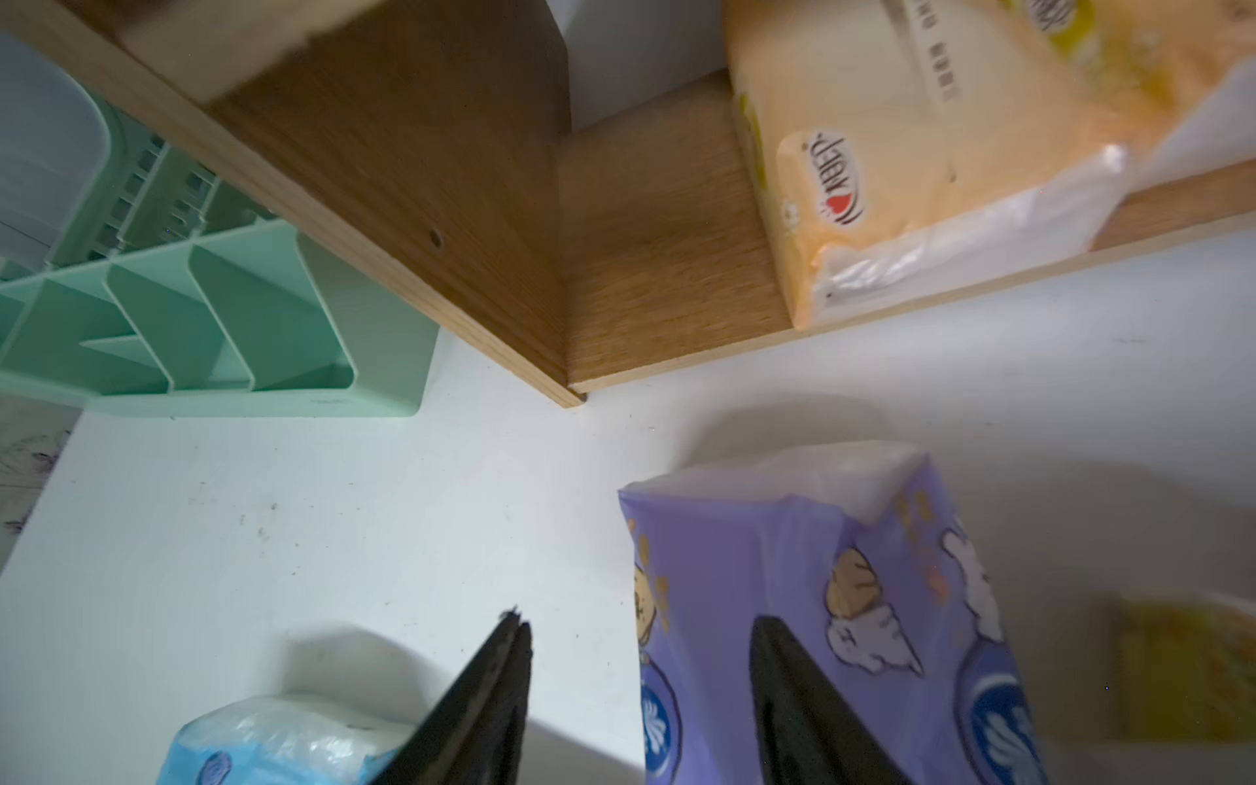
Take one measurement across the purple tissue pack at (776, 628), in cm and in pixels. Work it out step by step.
Physical size ≈ 9.7 cm
Edge pixels: (638, 642), (997, 608)
Size in pixels = √((997 - 638)² + (642 - 608)²) = 361 px
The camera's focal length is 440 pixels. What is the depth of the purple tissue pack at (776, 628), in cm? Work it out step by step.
Depth = focal length × physical size / size in pixels = 440 × 9.7 / 361 = 11.8 cm
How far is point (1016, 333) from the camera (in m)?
0.17
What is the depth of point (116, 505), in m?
0.32
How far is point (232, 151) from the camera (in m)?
0.09
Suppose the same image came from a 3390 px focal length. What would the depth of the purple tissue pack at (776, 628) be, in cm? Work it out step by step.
Depth = focal length × physical size / size in pixels = 3390 × 9.7 / 361 = 91.1 cm
